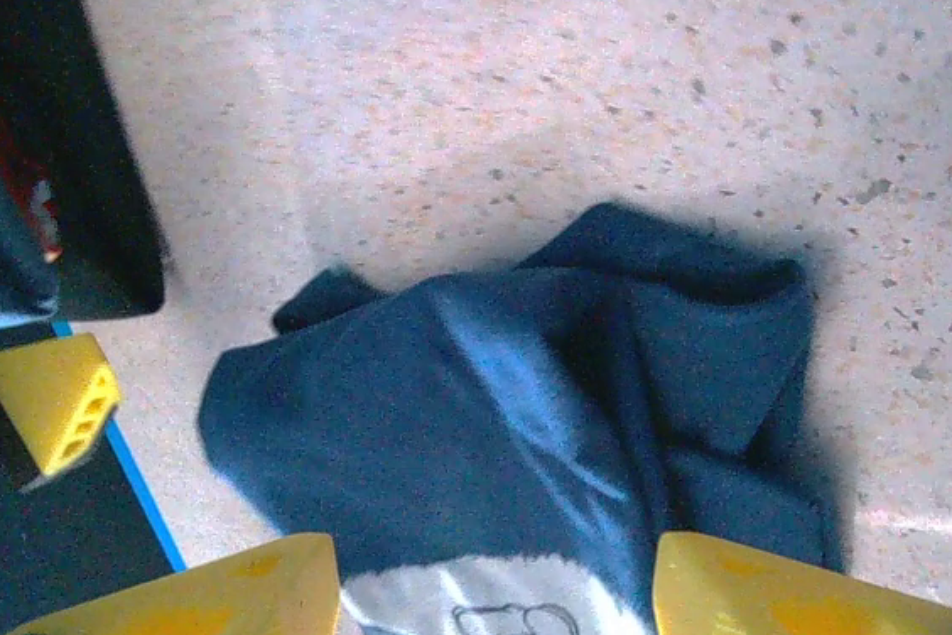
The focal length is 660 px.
Question: How big is the sideways gap from the hand to the navy cloth at (586, 401), and which way? Round it.
Answer: Right by 1 inch

Question: How far in front of the end effector tip, along its axis, is the navy cloth at (586, 401)? Round it.
Answer: Approximately 3 inches

